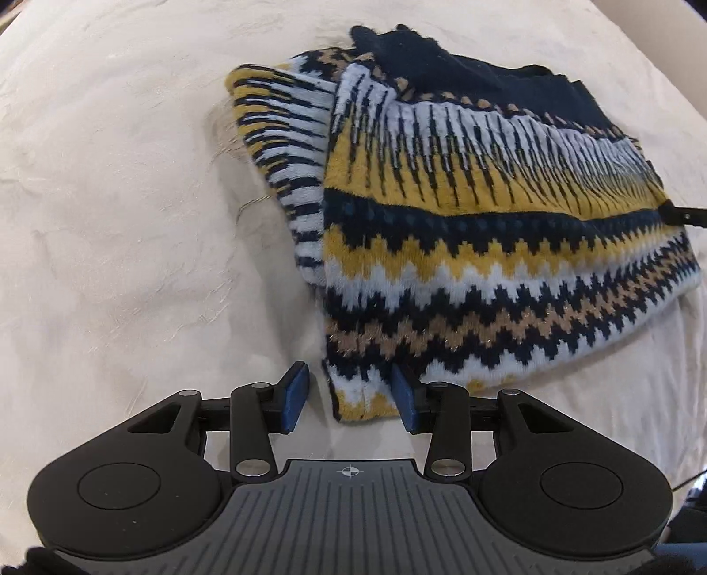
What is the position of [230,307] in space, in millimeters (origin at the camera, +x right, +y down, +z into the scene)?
(-56, 6, 145)

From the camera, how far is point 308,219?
146 millimetres

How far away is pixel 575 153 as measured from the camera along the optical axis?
20.6 cm

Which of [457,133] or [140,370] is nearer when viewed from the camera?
[140,370]

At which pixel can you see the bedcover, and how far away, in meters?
(110, 220), 0.139 meters

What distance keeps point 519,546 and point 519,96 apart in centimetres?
29.5

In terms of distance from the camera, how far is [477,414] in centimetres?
8.9

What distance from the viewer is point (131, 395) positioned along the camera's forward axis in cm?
12.3

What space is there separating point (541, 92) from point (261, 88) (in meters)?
0.247

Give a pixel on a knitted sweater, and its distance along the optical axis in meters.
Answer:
(486,247), 0.163 meters

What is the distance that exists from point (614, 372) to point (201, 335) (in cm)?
25.7

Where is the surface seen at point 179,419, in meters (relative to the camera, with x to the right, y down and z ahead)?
(-0.046, 0.033, 0.074)

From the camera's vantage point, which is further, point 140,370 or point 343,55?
point 343,55

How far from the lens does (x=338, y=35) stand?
20.6cm

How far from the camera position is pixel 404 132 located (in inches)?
6.87

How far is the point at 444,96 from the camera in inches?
7.52

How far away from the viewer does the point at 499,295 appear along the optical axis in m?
0.161

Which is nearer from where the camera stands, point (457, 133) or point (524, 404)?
point (524, 404)

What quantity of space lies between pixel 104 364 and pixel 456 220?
0.194 metres
